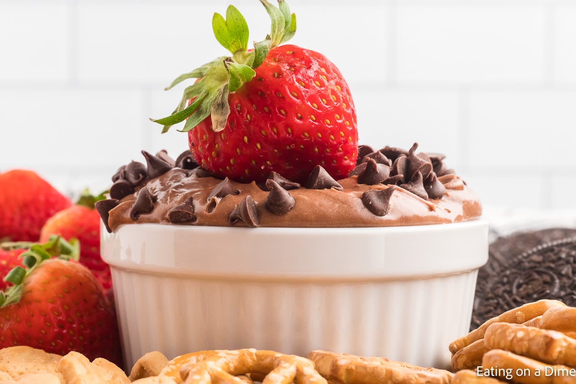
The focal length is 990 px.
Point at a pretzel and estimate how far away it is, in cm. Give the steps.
Pixel: (506, 317)
Endpoints: (449, 347), (560, 301)
Size in the image = √((560 − 449)² + (347 − 301)²) = 120 px
Physical size ≈ 2.7 cm
Distance = focal length × physical size / size in the image = 990 × 2.7 / 120 = 22.3 cm
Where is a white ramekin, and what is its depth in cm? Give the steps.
Pixel: (296, 289)
Endpoints: (115, 289), (472, 289)
Size in the image = 472 − 115 = 357 px
Physical size ≈ 8.3 cm
Distance = focal length × physical size / size in the image = 990 × 8.3 / 357 = 23.0 cm
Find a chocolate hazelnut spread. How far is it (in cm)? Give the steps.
Pixel: (300, 199)
Endpoints: (107, 205), (473, 194)
Size in the image = √((473 − 107)² + (205 − 194)²) = 366 px
Physical size ≈ 8.5 cm
Distance = focal length × physical size / size in the image = 990 × 8.5 / 366 = 23.0 cm
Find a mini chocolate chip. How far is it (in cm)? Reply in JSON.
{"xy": [278, 198], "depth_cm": 22.1}
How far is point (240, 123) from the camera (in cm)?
23.0
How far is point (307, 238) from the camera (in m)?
0.222
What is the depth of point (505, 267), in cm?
30.4
